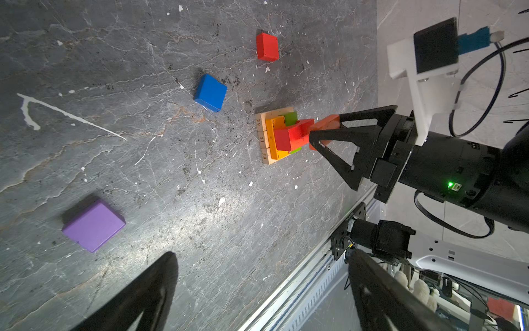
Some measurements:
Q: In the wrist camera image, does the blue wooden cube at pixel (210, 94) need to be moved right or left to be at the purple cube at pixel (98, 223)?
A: Left.
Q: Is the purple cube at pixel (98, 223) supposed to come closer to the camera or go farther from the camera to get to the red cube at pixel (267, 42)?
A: Farther.
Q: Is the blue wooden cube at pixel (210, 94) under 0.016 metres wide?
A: No.
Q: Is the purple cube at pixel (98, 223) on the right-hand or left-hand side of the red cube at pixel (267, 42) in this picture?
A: Left.
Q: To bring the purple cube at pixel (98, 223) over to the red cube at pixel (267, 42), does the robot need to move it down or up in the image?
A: Up.
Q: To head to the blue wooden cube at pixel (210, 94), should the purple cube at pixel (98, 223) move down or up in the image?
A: Up.
